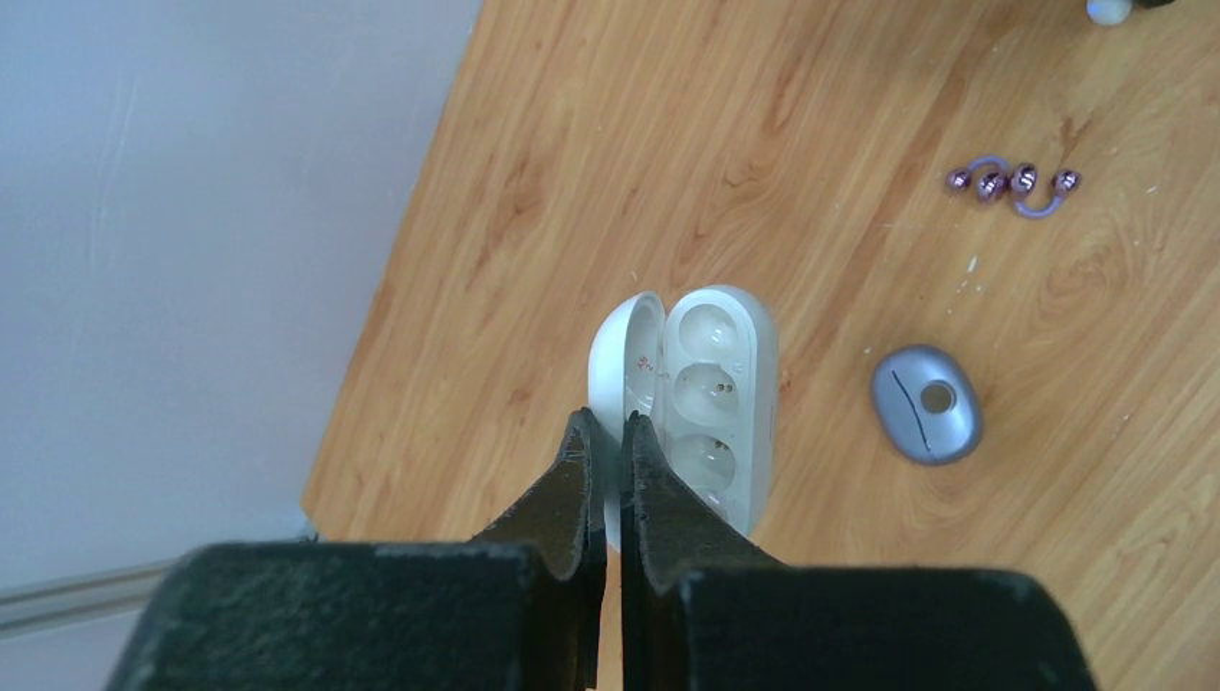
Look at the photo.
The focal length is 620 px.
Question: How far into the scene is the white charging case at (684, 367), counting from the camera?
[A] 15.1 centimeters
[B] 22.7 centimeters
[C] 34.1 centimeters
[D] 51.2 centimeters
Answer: A

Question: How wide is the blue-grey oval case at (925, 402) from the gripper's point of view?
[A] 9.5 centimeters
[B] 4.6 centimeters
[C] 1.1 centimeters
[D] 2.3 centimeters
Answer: B

